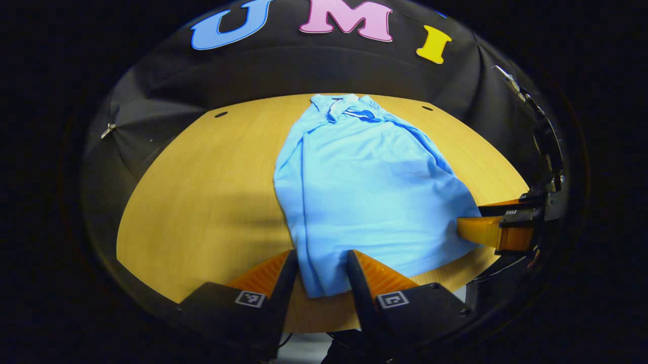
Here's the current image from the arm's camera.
is the point at <371, 82> further away than 40 cm from cam
Return a boolean.
true
Am I right that the point at <349, 253> is closer to the camera than the point at <348, 197>, or not? Return a boolean.
true
What's the distance to the point at <260, 272> from the camera position?
About 9.1 cm.
Estimate the distance from the camera to the point at <259, 119>.
Roughly 37.3 cm from the viewpoint.
The point at <347, 115> or the point at <417, 269>, farther from camera?
That's the point at <347, 115>.
